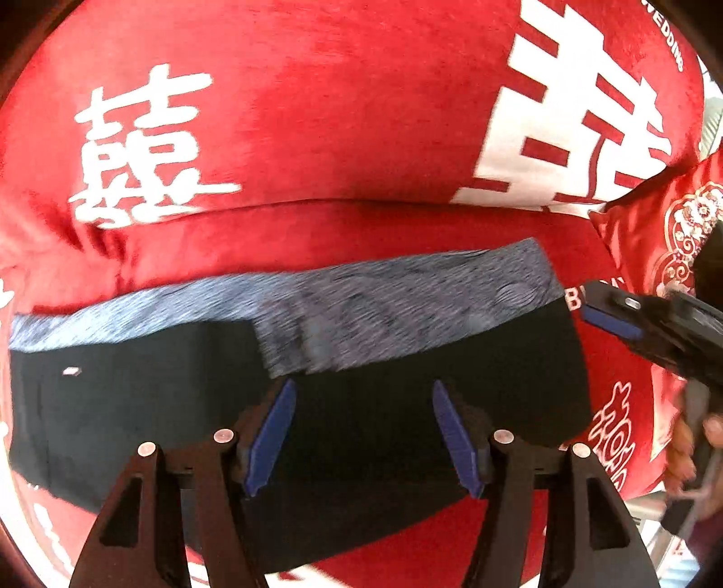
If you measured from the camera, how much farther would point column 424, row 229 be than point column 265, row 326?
approximately 6.5 cm
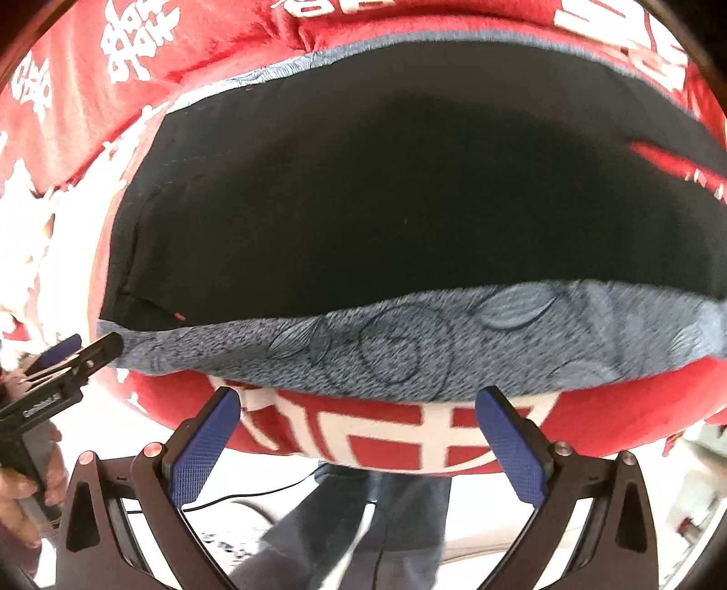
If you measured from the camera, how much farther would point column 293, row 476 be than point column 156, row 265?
approximately 47.6 cm
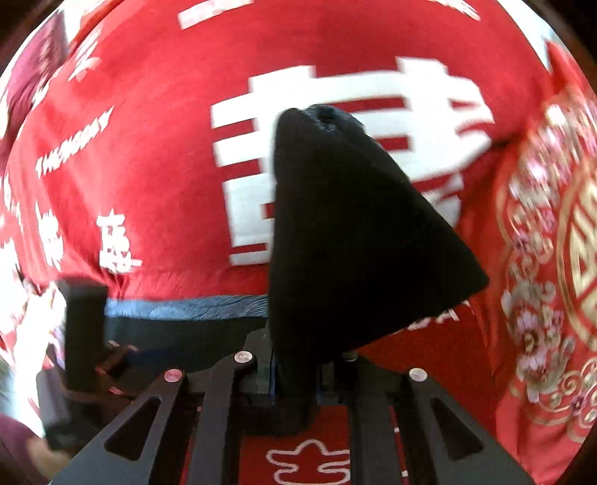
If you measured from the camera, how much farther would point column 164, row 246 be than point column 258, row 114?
approximately 7.7 cm
